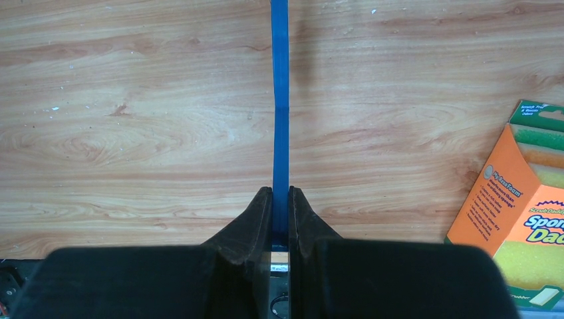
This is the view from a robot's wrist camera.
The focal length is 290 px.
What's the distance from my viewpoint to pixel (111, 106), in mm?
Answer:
Depth: 293 mm.
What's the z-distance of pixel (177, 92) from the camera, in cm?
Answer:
Depth: 27.8 cm.
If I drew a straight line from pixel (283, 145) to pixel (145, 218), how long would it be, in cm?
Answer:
Estimated: 27.6 cm.
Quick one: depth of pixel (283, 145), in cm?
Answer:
I'd say 14.5 cm.
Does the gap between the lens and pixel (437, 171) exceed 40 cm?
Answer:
no
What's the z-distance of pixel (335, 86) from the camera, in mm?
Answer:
I'd estimate 257 mm.
